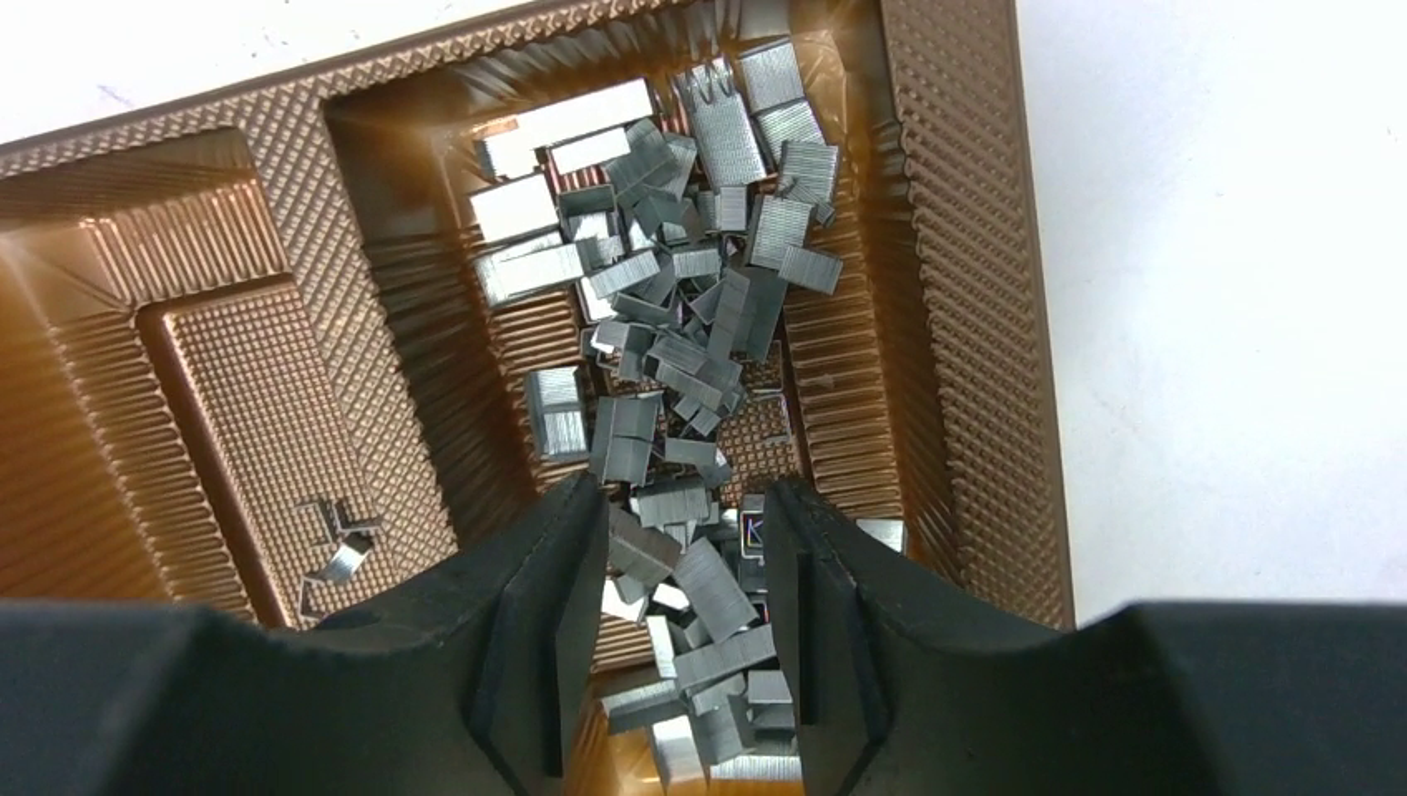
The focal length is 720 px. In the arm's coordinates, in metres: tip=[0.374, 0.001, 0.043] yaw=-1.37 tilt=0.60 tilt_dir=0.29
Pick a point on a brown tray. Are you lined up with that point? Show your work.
Brown tray: at (266, 364)
Going straight down, the gripper lands at: (692, 442)
Gap right in the picture ~ -0.109 m
Gap up in the picture ~ 0.017 m
Picture right, in the arm's axes = (cos(yaw), sin(yaw)) = (cos(-1.37), sin(-1.37)) = (0.199, -0.980)
Picture up, in the arm's axes = (-sin(yaw), cos(yaw)) = (0.980, 0.199)
Move = gap right * picture right + gap up * picture up = -0.109 * (0.199, -0.980) + 0.017 * (0.980, 0.199) = (-0.005, 0.110) m
New position = tip + move = (0.374, 0.001) + (-0.005, 0.110) = (0.369, 0.111) m
Distance to move = sqrt((-0.005)**2 + 0.110**2) = 0.110 m
Lined up (within 0.02 m)? 0.110 >= 0.02, so no
